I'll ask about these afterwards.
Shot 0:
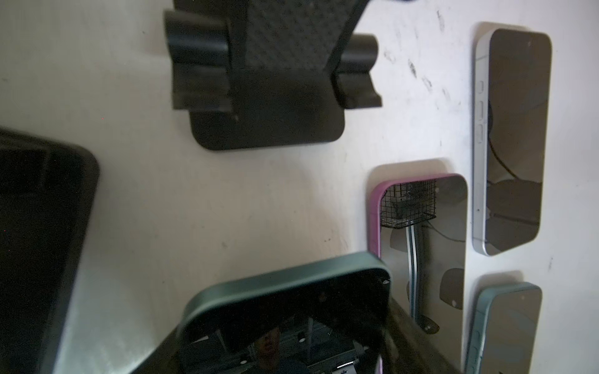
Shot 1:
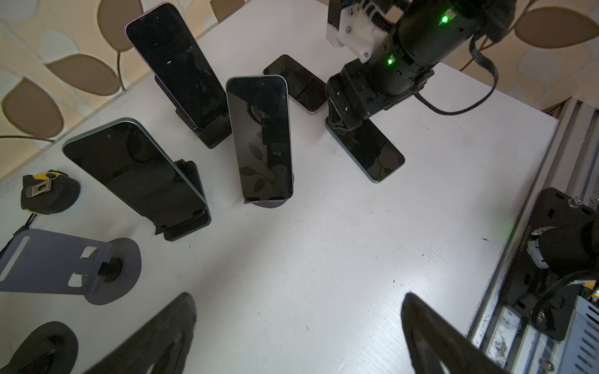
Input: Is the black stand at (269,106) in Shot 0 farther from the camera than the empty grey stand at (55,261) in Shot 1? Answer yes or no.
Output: no
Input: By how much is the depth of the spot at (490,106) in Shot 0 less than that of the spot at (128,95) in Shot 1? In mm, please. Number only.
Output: 291
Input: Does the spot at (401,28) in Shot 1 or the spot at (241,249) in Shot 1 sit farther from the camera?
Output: spot at (241,249) in Shot 1
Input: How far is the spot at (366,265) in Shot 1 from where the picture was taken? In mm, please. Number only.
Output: 300
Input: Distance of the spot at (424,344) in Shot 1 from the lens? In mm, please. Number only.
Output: 78
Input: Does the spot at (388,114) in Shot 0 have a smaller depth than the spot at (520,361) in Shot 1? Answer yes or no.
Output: yes
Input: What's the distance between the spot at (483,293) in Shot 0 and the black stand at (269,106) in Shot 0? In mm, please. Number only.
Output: 200
